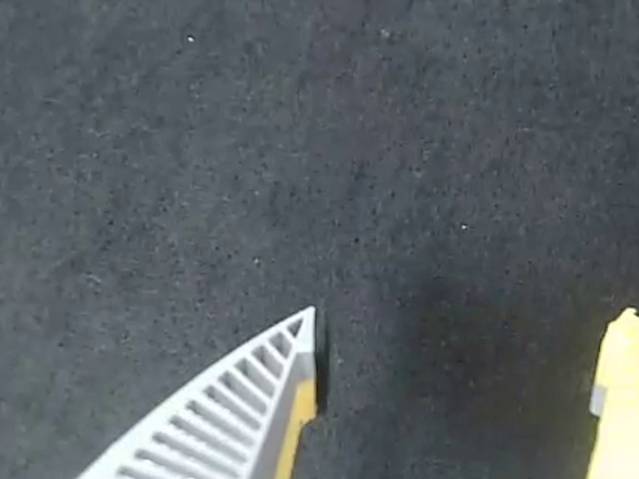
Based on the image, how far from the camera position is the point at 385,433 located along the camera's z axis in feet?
0.499

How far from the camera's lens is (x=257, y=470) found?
9.3 cm

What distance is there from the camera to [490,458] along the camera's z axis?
150 millimetres

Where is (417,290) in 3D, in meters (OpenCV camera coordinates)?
(0.022, 0.011, 0.152)

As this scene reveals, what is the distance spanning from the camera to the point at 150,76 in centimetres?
15.9

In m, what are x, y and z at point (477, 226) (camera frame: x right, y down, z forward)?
(0.035, -0.003, 0.151)

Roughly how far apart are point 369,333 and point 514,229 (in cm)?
4.0

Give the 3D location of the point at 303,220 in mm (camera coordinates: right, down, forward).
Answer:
(-4, -4, 155)

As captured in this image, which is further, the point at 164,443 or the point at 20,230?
the point at 20,230

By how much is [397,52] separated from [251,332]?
72 millimetres

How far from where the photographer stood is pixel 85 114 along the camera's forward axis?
0.160 m

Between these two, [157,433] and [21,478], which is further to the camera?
[21,478]

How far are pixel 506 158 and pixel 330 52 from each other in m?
0.047

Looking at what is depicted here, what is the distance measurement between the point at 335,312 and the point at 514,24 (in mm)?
77

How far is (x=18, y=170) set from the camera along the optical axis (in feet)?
0.531

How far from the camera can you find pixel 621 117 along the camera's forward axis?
148 mm

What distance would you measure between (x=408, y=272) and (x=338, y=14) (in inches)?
2.41

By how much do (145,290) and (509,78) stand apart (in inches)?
3.77

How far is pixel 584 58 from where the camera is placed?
149 millimetres

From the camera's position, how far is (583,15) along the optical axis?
149 mm
